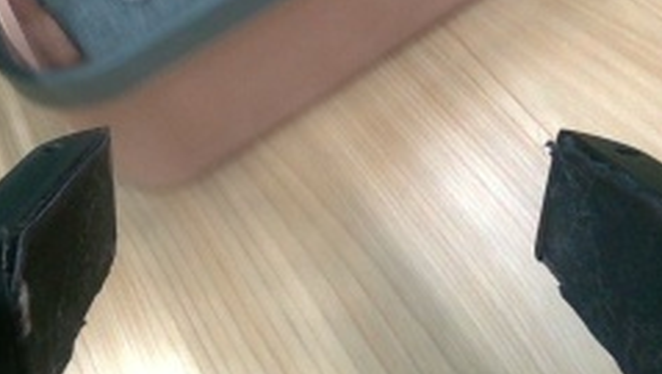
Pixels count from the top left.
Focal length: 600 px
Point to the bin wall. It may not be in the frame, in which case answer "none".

(347,45)

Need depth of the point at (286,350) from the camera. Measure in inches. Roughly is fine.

Approximately 9 in.

